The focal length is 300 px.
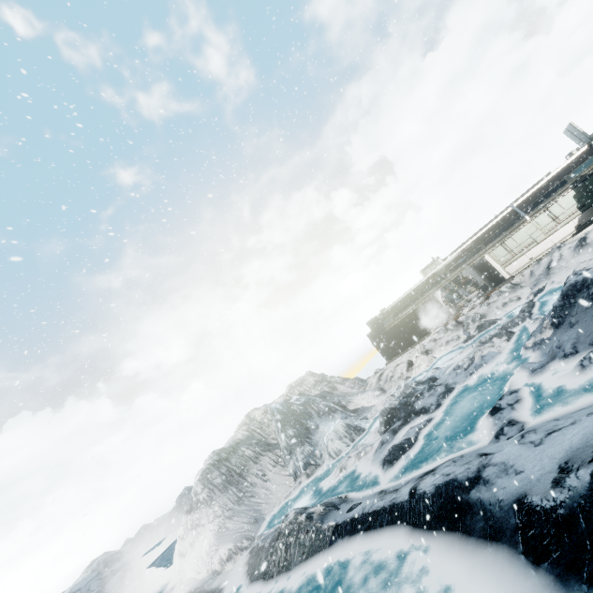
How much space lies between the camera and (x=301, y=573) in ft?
34.7

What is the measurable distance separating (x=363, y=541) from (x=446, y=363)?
1426 cm

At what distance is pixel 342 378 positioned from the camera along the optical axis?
103 feet

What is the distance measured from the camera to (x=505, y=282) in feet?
81.6

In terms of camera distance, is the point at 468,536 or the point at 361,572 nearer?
the point at 468,536

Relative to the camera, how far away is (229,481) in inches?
851

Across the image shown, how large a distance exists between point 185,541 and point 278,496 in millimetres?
6612

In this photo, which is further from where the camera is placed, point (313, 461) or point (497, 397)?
point (313, 461)

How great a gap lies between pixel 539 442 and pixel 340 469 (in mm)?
11392

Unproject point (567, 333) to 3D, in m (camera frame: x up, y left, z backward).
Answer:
(-1.41, -10.40, -11.44)

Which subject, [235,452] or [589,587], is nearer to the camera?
[589,587]

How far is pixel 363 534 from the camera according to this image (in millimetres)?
9788

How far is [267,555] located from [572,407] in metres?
12.5

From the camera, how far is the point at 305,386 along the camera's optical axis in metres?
31.5

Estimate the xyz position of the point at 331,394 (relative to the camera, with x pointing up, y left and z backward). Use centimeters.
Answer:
(-972, -344, -2950)

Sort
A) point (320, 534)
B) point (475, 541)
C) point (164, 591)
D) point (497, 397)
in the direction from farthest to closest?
1. point (164, 591)
2. point (497, 397)
3. point (320, 534)
4. point (475, 541)

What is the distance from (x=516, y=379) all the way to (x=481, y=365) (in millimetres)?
3719

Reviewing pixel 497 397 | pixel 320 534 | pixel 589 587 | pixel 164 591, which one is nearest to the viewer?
pixel 589 587

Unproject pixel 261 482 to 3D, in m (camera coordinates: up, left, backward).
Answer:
(-13.58, 2.50, -21.82)

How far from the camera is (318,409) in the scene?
26.1m

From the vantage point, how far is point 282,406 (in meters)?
27.5

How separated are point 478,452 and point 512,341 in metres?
9.27

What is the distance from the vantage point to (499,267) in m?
25.6
